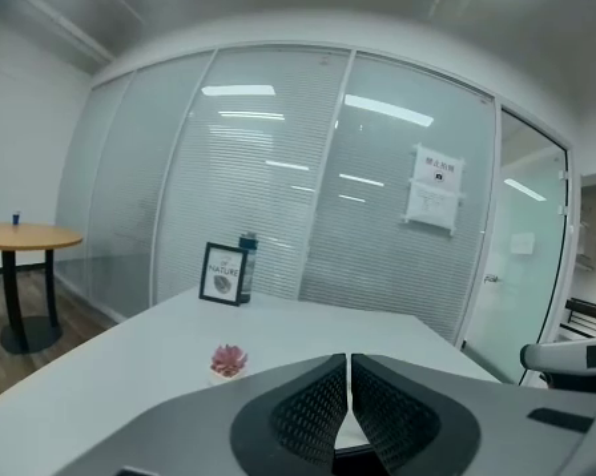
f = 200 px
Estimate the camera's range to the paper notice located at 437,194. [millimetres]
approximately 988 millimetres
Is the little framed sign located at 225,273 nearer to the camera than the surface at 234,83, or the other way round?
the little framed sign located at 225,273
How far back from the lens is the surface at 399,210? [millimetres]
approximately 1041 millimetres
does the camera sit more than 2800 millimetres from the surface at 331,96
no
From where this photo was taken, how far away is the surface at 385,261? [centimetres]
approximately 105 centimetres
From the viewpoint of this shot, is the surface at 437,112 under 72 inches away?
yes
